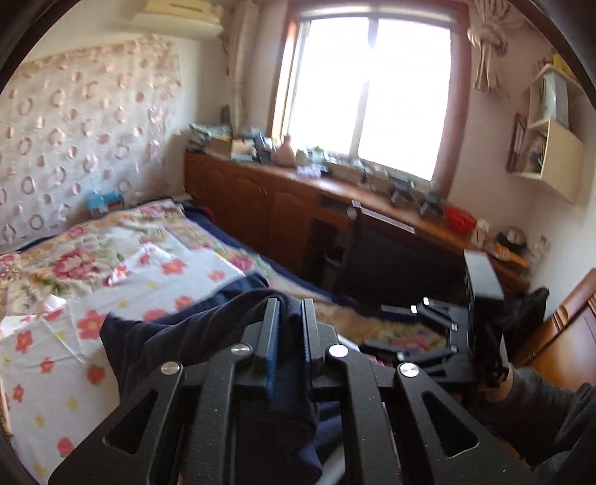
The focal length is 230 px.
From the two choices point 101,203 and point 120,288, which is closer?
point 120,288

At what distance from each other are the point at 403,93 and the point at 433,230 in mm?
950

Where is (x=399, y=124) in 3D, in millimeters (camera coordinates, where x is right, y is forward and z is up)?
(704, 1219, 828)

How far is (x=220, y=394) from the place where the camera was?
2.11 inches

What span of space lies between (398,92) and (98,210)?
225.1 cm

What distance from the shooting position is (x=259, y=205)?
1.50 m

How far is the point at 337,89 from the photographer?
53.19 inches

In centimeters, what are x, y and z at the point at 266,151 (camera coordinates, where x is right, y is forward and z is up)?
(-20.2, 166.0, 77.0)

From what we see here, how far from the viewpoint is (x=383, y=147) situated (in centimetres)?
134.4

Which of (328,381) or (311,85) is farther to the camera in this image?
(311,85)

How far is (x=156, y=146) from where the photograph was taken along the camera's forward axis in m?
1.56

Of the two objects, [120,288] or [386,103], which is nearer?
[120,288]

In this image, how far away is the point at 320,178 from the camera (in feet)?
4.60

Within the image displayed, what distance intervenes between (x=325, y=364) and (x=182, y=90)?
7.314 feet

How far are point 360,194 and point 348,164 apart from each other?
300 mm

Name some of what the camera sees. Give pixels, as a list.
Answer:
- floral sheet [123,276]

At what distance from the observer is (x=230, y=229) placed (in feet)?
5.75

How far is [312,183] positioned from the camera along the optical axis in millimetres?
1275
